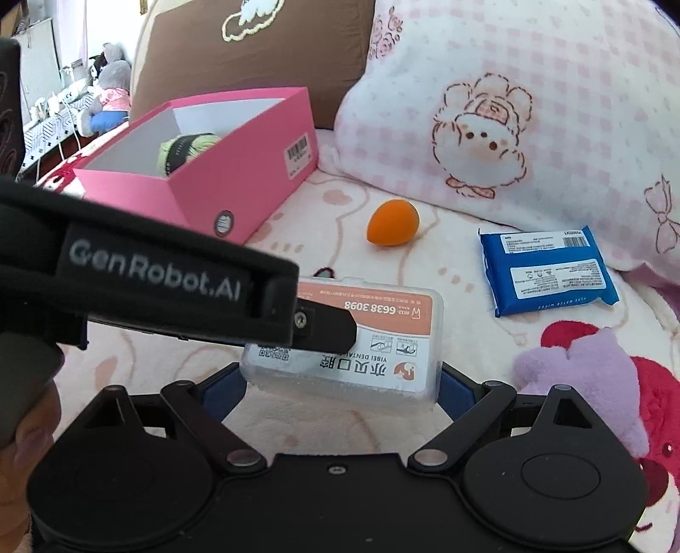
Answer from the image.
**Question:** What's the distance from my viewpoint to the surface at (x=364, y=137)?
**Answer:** Approximately 31.7 centimetres.

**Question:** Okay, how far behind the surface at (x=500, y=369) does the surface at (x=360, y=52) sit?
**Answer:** Estimated 14.3 centimetres.

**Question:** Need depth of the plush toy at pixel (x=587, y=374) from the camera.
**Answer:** The camera is 14.6 centimetres from the plush toy at pixel (x=587, y=374).

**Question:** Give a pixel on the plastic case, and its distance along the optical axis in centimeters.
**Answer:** (x=361, y=339), 12.4 centimetres

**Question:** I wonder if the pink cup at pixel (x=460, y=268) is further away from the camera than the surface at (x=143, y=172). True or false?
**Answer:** I'd need a view that shows the pink cup, and this one doesn't.

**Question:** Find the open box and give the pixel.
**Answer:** (x=237, y=179)

